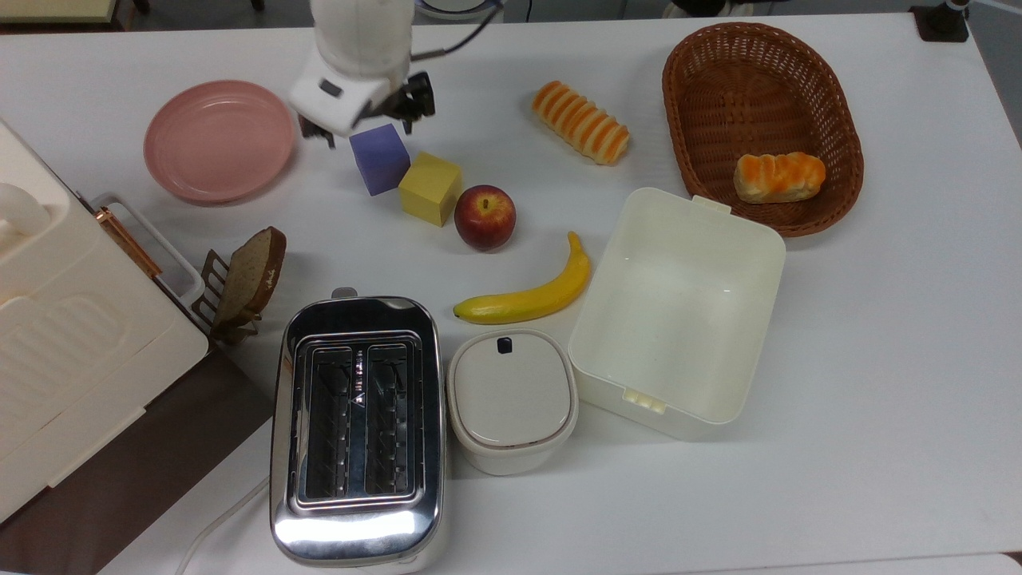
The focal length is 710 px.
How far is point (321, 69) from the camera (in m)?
0.650
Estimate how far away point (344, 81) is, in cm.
65.0
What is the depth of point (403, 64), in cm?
66.4
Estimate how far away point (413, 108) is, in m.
0.825
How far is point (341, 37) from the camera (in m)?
0.590
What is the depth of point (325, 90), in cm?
65.2
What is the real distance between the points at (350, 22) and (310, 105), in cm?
10.9
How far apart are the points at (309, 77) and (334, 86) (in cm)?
2.5
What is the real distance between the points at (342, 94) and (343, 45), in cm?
5.7
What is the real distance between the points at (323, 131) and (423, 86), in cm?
12.5
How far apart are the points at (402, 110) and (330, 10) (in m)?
0.241
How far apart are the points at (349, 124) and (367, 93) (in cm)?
3.4
